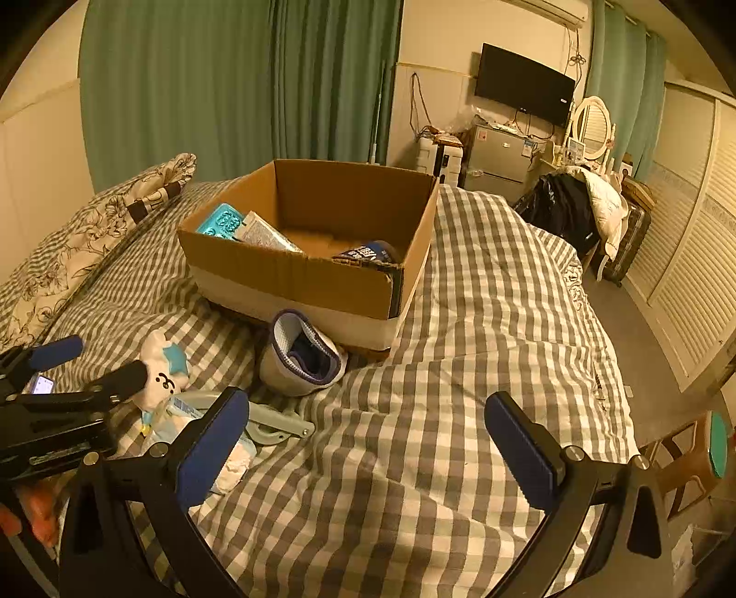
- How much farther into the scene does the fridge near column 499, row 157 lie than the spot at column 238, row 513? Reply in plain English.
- Behind the spot at column 238, row 513, at a greater camera distance, sits the fridge near column 499, row 157, by 127.7 centimetres.
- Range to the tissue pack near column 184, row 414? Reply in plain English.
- The range from the camera to the tissue pack near column 184, row 414 is 14.2 centimetres.
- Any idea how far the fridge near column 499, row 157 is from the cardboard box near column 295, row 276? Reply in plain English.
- In the real scene, the fridge near column 499, row 157 and the cardboard box near column 295, row 276 are separated by 173.6 centimetres, point to point.
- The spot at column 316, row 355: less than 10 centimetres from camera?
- no
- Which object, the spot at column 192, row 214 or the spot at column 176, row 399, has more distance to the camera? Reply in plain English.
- Of the two, the spot at column 192, row 214 and the spot at column 176, row 399, the farther is the spot at column 192, row 214.
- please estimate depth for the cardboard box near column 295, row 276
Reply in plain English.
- Measured from the camera, the cardboard box near column 295, row 276 is 19.9 centimetres away.
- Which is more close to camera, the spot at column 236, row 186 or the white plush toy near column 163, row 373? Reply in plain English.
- When the spot at column 236, row 186 and the white plush toy near column 163, row 373 are compared by distance to the camera, the closer is the white plush toy near column 163, row 373.
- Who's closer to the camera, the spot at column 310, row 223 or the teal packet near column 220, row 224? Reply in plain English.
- Of the spot at column 310, row 223 and the teal packet near column 220, row 224, the lower depth value goes to the teal packet near column 220, row 224.
